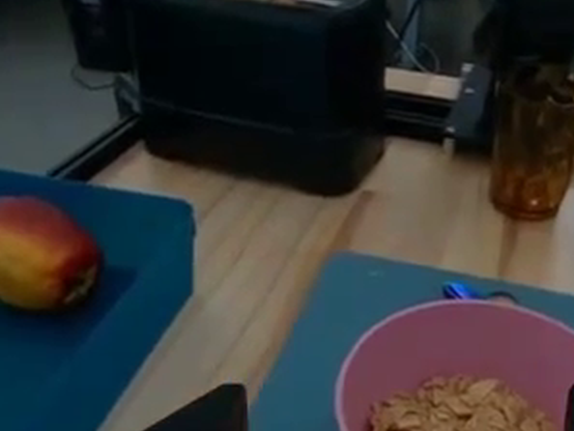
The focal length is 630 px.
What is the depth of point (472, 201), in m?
0.591
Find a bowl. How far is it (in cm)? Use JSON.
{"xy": [447, 339], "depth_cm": 37.3}
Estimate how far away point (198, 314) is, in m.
0.462
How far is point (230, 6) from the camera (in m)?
0.514
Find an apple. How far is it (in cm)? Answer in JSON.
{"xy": [31, 254], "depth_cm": 41.2}
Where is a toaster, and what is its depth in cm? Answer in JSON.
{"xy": [259, 72], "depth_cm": 53.8}
